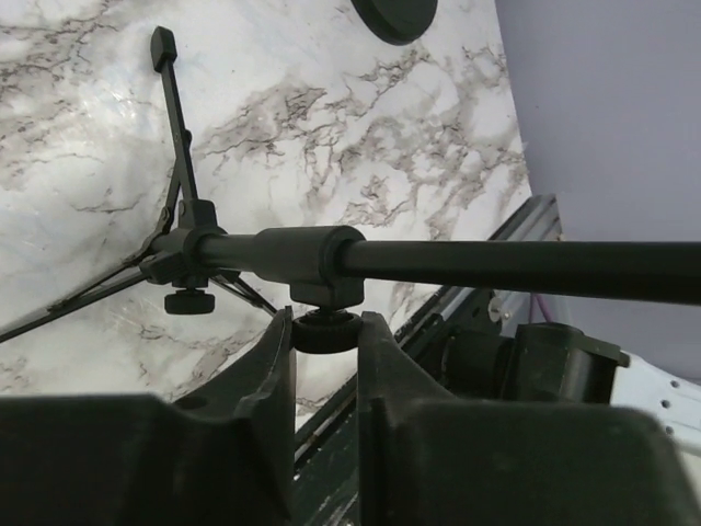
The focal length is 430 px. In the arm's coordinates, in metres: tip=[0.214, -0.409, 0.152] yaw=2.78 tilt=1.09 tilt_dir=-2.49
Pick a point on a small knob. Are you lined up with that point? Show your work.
Small knob: pixel (325, 331)
Where the gripper would land if lowered vertically: (174, 298)
Error right in the image ≈ -0.018 m (as if seen from straight overhead; perspective puts the point's pixel right of the landing spot)
Error up in the image ≈ 0.001 m
Image right, in the arm's axes = (cos(yaw), sin(yaw)) = (cos(2.78), sin(2.78)) = (-0.935, 0.354)
Image up, in the arm's axes = (-sin(yaw), cos(yaw)) = (-0.354, -0.935)
Move = error right · image right + error up · image up = -0.018 · (-0.935, 0.354) + 0.001 · (-0.354, -0.935) = (0.016, -0.007) m
Target = tip + move = (0.214, -0.409) + (0.016, -0.007) = (0.230, -0.416) m
Distance to move = √(0.016² + (-0.007)²) = 0.017 m
Lined up (within 0.02 m)? 0.017 < 0.02, so yes
